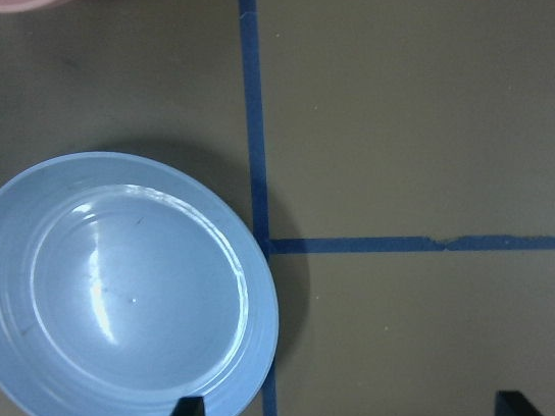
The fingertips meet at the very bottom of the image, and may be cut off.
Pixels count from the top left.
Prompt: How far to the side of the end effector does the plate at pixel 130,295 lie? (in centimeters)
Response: left 13.2

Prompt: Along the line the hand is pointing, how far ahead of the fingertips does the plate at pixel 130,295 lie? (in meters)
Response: 0.152

